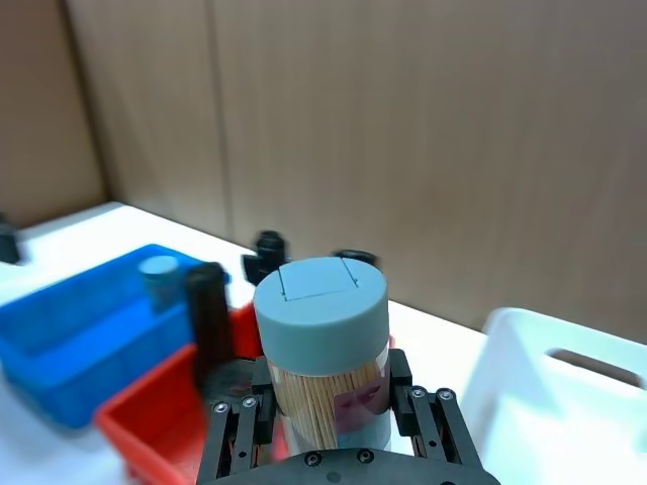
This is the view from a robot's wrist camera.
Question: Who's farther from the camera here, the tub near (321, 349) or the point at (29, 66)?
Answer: The point at (29, 66)

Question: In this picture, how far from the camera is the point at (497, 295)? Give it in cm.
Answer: About 51.4 cm

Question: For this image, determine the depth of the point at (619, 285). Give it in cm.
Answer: About 43.0 cm

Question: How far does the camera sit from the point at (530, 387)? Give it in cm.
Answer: About 41.6 cm

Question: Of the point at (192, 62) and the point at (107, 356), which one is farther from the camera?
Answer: The point at (192, 62)

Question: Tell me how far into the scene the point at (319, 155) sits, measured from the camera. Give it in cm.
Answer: About 58.3 cm

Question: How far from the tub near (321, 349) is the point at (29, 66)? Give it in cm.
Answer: About 90.6 cm

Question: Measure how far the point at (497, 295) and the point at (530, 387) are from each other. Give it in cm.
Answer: About 12.9 cm

